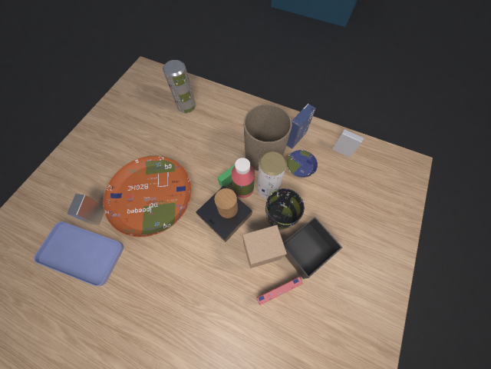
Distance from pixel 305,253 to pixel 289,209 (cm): 10.2 cm
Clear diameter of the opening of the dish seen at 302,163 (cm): 7.4 cm
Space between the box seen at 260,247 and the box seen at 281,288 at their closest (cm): 4.5 cm
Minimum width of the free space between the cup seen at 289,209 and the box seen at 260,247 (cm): 0.8 cm
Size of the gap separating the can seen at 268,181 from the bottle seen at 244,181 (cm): 0.7 cm
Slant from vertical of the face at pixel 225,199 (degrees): 90 deg
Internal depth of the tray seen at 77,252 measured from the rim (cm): 1.1 cm
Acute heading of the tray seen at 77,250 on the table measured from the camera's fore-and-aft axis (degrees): 71 deg
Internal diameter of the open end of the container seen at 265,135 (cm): 9.4 cm
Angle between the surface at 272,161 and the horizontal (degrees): 0 deg
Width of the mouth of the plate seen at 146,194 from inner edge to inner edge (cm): 19.8 cm
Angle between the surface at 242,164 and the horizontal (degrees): 0 deg
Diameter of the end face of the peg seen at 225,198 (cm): 4.4 cm
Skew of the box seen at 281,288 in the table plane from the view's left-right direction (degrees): 24 deg
